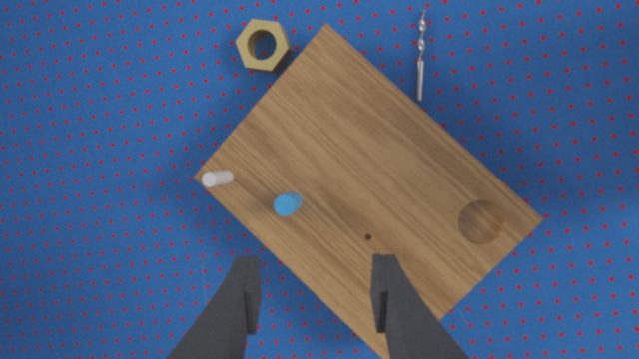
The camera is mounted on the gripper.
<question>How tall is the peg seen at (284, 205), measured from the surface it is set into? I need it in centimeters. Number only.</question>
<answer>2</answer>
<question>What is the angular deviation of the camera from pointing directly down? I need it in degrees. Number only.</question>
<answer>9</answer>
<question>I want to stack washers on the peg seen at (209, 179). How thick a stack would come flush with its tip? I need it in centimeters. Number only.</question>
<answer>3</answer>
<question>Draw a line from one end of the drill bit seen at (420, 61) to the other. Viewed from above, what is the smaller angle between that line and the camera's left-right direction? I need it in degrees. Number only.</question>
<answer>88</answer>
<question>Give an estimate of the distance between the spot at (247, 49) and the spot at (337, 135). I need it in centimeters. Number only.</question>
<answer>9</answer>
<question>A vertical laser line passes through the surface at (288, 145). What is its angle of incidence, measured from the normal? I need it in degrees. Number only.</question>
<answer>0</answer>
